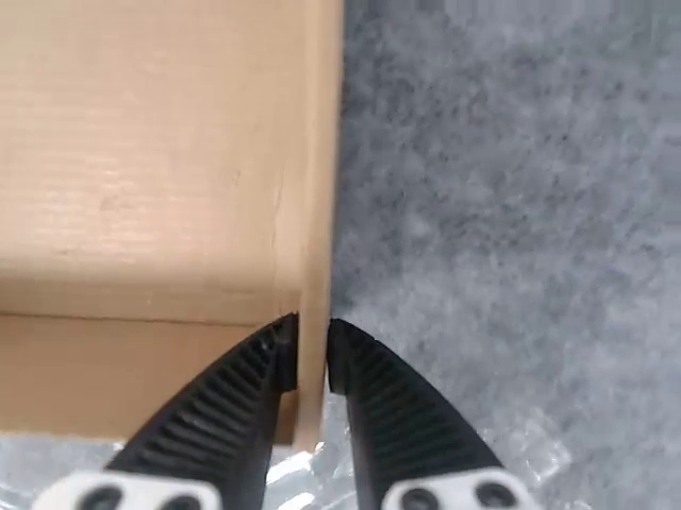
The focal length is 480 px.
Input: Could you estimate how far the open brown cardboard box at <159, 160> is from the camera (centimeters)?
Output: 14.3 centimeters
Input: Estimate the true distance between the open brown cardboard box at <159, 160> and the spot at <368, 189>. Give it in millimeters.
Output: 63 millimeters
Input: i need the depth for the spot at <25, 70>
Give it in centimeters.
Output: 14.0 centimeters
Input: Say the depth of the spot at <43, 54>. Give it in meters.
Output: 0.139 meters
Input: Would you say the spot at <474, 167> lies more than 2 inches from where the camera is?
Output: yes
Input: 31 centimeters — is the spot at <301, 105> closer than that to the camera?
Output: yes
